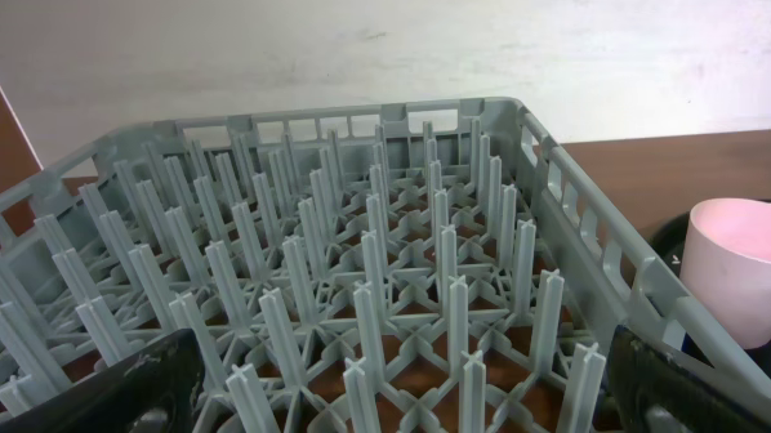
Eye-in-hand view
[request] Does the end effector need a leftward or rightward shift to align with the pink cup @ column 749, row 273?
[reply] right
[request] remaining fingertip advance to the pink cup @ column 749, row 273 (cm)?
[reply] 13.2 cm
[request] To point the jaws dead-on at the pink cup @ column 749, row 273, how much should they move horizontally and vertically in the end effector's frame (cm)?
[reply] 20.3 cm to the right / 7.4 cm down
